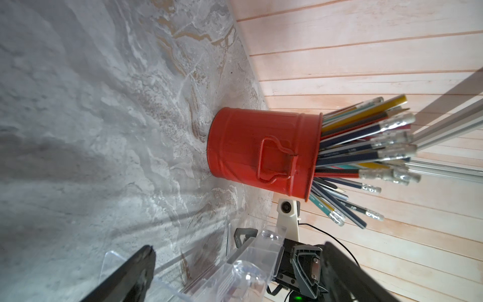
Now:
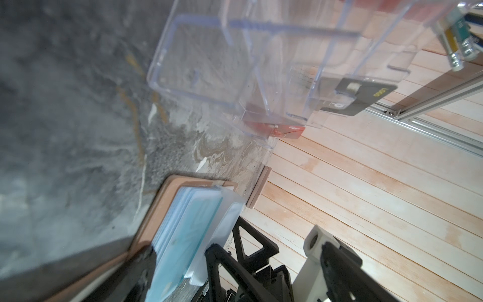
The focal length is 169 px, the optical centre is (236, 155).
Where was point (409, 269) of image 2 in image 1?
out of view
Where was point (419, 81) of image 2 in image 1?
hidden
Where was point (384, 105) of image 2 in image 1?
hidden
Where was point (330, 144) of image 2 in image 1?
hidden
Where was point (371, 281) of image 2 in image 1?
on the gripper
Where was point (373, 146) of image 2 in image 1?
[364, 191]
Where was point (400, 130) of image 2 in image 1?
hidden
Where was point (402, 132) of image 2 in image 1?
hidden
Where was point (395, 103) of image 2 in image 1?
hidden
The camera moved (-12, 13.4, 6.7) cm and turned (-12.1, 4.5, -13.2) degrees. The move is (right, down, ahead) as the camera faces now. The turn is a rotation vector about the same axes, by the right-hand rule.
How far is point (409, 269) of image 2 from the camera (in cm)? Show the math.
In image 1: out of view, so can't triangulate
Estimated depth ~ 66.1 cm
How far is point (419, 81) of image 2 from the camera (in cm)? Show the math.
In image 1: hidden, so can't triangulate
Estimated depth ~ 50.4 cm
